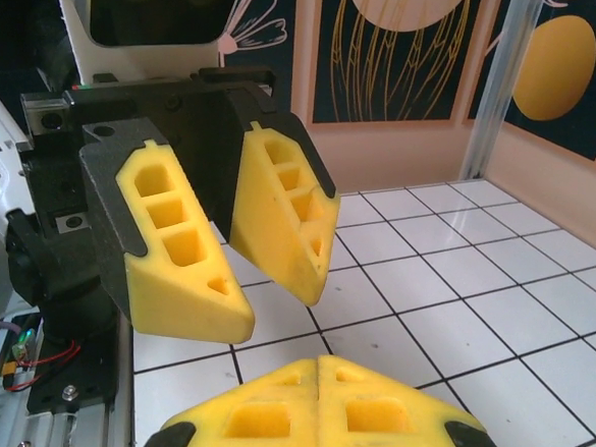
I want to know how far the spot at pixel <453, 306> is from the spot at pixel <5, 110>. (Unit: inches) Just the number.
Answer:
20.6
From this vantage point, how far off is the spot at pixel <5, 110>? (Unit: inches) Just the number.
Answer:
14.3
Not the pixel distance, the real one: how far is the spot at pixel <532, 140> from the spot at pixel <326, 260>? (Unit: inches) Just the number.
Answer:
31.7
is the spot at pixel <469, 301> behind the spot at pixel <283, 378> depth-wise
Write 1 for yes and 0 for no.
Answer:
1
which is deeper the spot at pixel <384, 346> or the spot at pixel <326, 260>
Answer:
spot at pixel <384, 346>
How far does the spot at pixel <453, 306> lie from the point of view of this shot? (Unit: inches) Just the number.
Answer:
19.8
